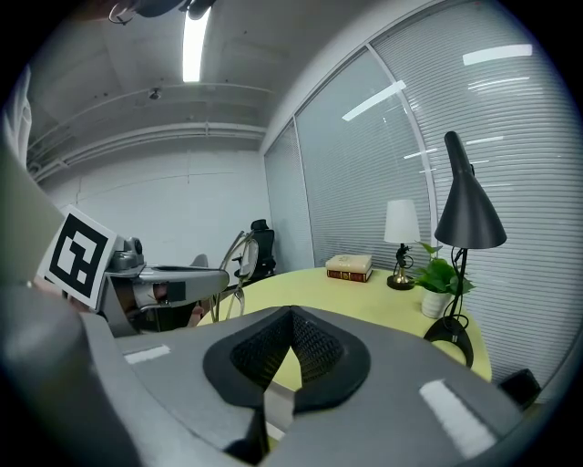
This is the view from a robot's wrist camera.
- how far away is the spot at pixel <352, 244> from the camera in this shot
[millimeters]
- Around 1048 mm.
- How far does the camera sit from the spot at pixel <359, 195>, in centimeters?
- 92.6 cm, roughly.
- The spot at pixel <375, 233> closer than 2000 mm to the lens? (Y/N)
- Y
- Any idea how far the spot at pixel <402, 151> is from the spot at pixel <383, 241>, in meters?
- I'd say 0.570 m.
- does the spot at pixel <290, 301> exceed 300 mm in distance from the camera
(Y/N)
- Y
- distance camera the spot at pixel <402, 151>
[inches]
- Maybe 23.7 in.
